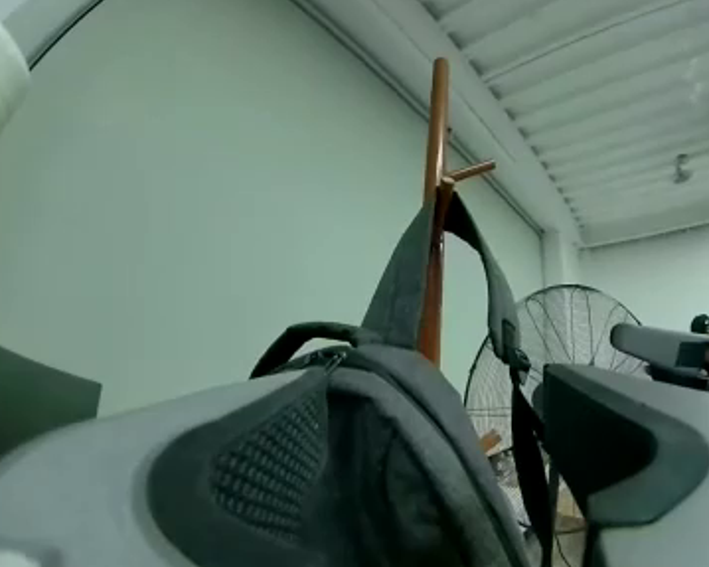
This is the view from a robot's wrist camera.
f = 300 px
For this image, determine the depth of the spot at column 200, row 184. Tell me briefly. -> The spot at column 200, row 184 has a depth from the camera of 85.7 cm.
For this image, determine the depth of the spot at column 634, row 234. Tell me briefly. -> The spot at column 634, row 234 has a depth from the camera of 244.6 cm.
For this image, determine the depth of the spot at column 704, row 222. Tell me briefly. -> The spot at column 704, row 222 has a depth from the camera of 177.5 cm.
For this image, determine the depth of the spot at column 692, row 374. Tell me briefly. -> The spot at column 692, row 374 has a depth from the camera of 12.7 cm.
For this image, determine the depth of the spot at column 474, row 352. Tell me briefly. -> The spot at column 474, row 352 has a depth from the camera of 164.0 cm.
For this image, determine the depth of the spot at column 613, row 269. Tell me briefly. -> The spot at column 613, row 269 has a depth from the camera of 269.9 cm.
